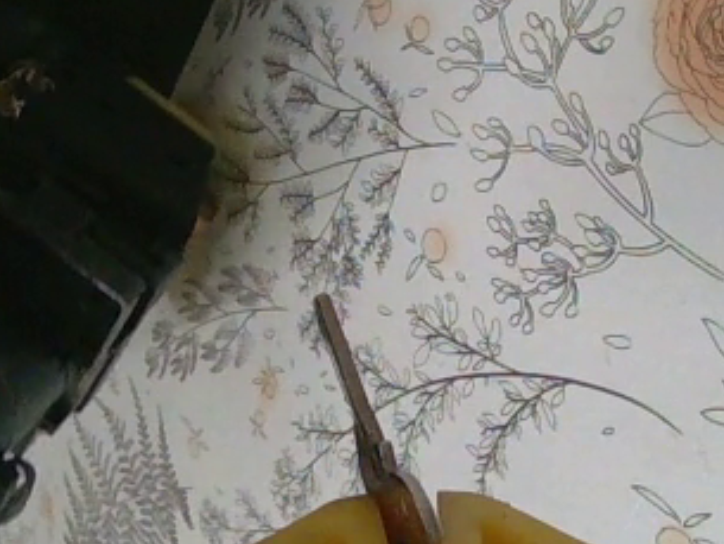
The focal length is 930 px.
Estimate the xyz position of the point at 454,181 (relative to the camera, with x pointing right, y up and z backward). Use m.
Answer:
(0.023, 0.023, -0.228)

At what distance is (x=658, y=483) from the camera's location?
0.189m

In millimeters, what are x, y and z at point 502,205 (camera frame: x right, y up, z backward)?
(33, 16, -216)

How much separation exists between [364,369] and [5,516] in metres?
0.102

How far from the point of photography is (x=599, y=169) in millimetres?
192

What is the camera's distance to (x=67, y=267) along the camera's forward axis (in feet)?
0.791

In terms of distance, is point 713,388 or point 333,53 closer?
point 713,388

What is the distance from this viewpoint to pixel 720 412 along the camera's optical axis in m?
0.176

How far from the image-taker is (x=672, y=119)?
0.581 ft

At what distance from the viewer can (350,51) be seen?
25.5 centimetres

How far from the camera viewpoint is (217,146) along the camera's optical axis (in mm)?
319

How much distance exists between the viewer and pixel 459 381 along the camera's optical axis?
23.4 centimetres

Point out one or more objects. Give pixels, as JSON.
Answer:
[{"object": "key", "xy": [345, 371]}]

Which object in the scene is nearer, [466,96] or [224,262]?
[466,96]

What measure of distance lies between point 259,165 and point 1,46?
8.4 centimetres

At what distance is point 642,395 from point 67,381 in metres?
0.155

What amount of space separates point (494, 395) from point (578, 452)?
2.6 centimetres

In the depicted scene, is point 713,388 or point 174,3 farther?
point 174,3
